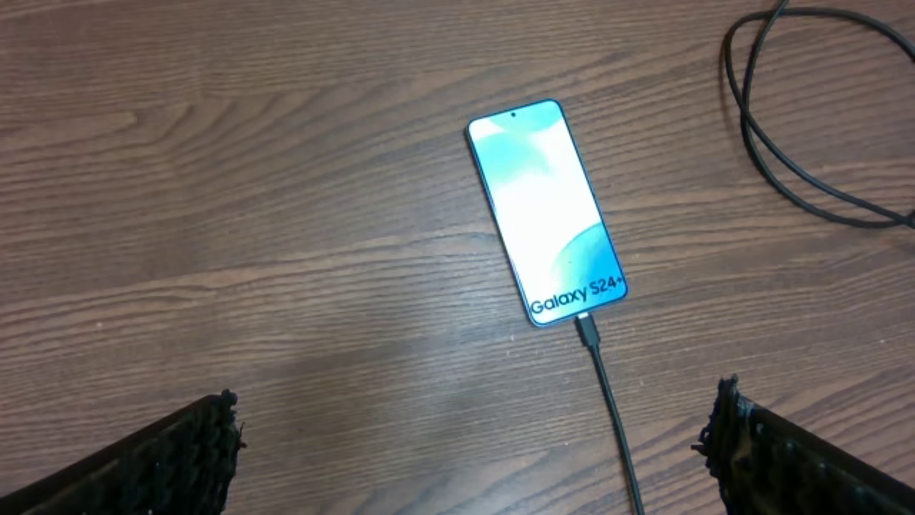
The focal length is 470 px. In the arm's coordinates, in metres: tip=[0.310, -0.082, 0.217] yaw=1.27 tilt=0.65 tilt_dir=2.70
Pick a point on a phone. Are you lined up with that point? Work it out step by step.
Phone: pixel (548, 215)
Spot straight below the gripper: (421, 368)
Error right in the image ≈ 0.088 m
Error up in the image ≈ 0.107 m
Image right, in the arm's axes = (cos(yaw), sin(yaw)) = (cos(1.27), sin(1.27)) = (0.296, 0.955)
Image up, in the arm's axes = (-sin(yaw), cos(yaw)) = (-0.955, 0.296)
Move = error right × image right + error up × image up = 0.088 × (0.296, 0.955) + 0.107 × (-0.955, 0.296) = (-0.076, 0.116) m
New position = tip + move = (0.310, -0.082) + (-0.076, 0.116) = (0.234, 0.034) m
Distance to move = √((-0.076)² + 0.116²) = 0.139 m
Lined up (within 0.02 m)? 0.139 ≥ 0.02, so no
